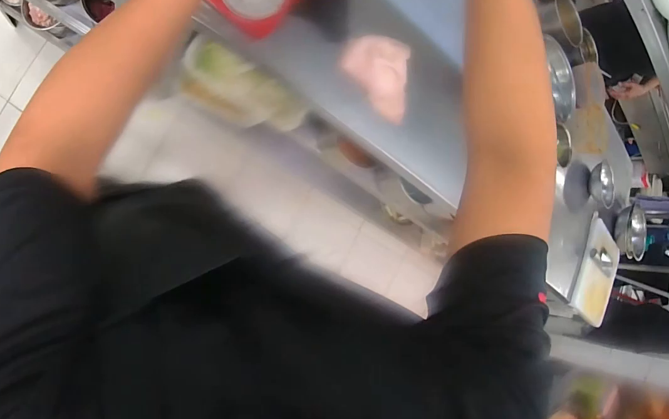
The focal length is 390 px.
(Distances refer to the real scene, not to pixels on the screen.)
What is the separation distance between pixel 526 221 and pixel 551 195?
0.039 m

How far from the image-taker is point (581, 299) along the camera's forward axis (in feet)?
3.836

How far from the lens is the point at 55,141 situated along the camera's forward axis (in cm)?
19.9

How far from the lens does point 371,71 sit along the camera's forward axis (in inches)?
25.20

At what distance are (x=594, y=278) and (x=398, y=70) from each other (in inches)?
46.16

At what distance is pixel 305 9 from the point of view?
0.567 metres

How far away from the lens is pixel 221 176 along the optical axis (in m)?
1.366

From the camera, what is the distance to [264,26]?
54.9cm

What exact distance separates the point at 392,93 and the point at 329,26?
164 mm

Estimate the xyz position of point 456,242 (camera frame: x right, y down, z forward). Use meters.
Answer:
(0.103, 0.029, 0.312)

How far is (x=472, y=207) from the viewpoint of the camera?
1.020 ft

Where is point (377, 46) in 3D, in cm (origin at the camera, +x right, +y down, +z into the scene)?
(8.2, -28.8, 64.4)

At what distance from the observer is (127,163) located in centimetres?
129.6

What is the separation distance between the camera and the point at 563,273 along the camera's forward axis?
1121 mm

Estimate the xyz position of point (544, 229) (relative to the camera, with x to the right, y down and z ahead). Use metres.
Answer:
(0.185, 0.022, 0.302)
